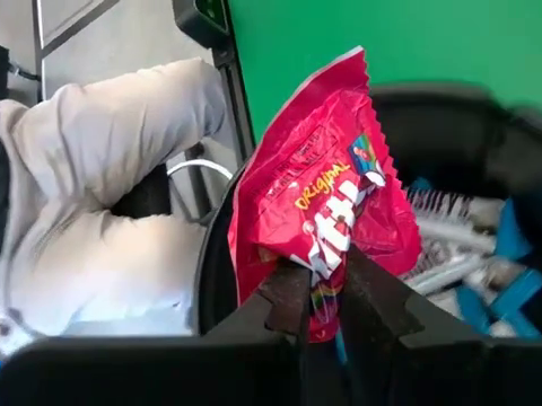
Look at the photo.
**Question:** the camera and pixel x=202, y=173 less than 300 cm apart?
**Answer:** Yes

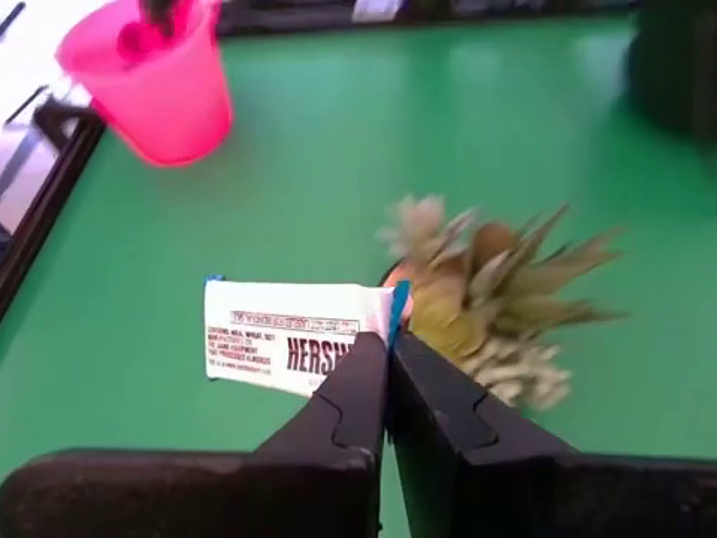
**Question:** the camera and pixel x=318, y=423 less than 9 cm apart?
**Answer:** Yes

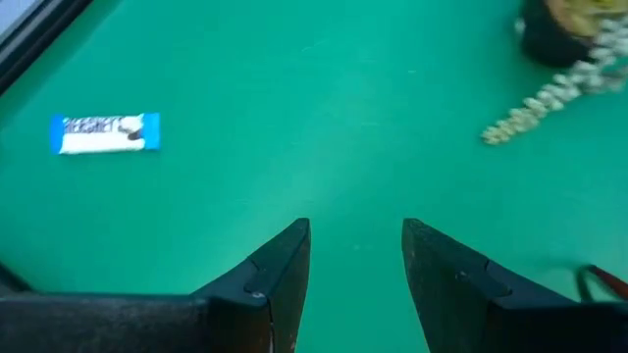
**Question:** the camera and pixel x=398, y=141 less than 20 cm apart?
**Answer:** No

